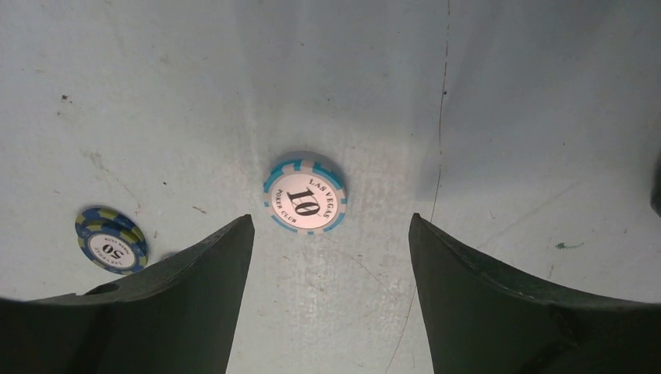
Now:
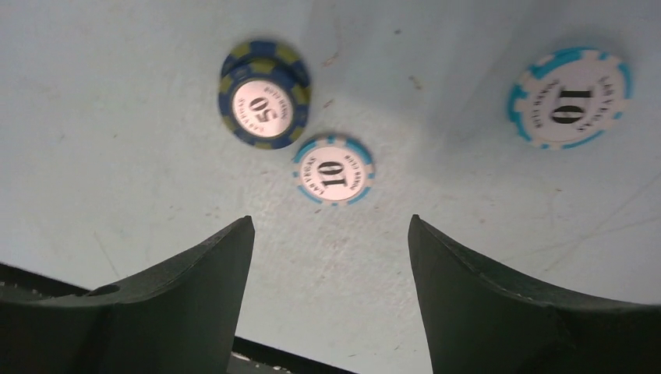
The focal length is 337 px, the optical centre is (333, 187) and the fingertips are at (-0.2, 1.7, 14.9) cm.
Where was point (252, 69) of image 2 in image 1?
[90, 229]
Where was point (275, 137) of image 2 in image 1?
[131, 266]
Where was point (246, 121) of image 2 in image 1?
[108, 260]
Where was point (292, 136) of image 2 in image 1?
[141, 263]
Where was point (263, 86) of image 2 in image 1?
[103, 238]
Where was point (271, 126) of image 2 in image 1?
[124, 260]
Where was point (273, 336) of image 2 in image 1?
out of view
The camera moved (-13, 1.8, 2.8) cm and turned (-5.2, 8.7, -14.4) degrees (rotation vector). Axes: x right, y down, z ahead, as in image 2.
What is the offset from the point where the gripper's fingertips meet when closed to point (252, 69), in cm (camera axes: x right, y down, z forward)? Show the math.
Match in image 1: (90, 229)
Lens distortion: small
Without the rotation = (90, 229) rotated by (5.2, -8.7, 14.4) degrees = (3, 125)
Disparity in x = 3 - 252 = -249 px
Pixels from centre = 3 - 333 = -330 px
Depth = (focal length * move right - pixels from centre * move ahead) / disparity = (337 * (-13) - (-330) * 2.8) / (-249) = (-4381 - (-924)) / (-249) = -3457 / (-249) = 13.9 cm
Right of the camera = (x - centre x) * depth / focal length = (252 - 333) * 13.9 / 337 = -3.3 cm
Down from the camera = (y - centre y) * depth / focal length = (69 - 187) * 13.9 / 337 = -4.9 cm
Offset = (right, down, depth) - fingertips = (-3.3, -4.9, 13.9) - (-0.2, 1.7, 14.9) = (-3.1, -6.6, -1.0) cm
Between the fingers? no
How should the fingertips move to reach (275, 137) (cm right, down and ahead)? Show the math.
Match in image 1: (131, 266)
Lens distortion: small
Without the rotation = (131, 266) rotated by (5.2, -8.7, 14.4) degrees = (46, 177)
Disparity in x = 46 - 275 = -229 px
Pixels from centre = 46 - 333 = -287 px
Depth = (focal length * move right - pixels from centre * move ahead) / disparity = (337 * (-13) - (-287) * 2.8) / (-229) = (-4381 - (-803.6)) / (-229) = -3577.4 / (-229) = 15.6 cm
Right of the camera = (x - centre x) * depth / focal length = (275 - 333) * 15.6 / 337 = -2.7 cm
Down from the camera = (y - centre y) * depth / focal length = (137 - 187) * 15.6 / 337 = -2.3 cm
Offset = (right, down, depth) - fingertips = (-2.7, -2.3, 15.6) - (-0.2, 1.7, 14.9) = (-2.5, -4.0, 0.7) cm
Between the fingers? no
